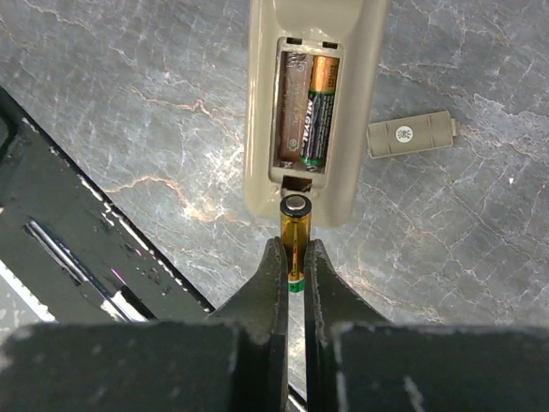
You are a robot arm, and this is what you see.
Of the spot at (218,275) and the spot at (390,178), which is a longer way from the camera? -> the spot at (218,275)
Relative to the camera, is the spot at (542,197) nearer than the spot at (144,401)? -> no
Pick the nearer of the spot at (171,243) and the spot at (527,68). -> the spot at (527,68)
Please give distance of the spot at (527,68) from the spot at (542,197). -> 3.3 inches
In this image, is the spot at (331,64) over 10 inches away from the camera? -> no
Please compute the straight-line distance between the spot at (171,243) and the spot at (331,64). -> 9.0 inches
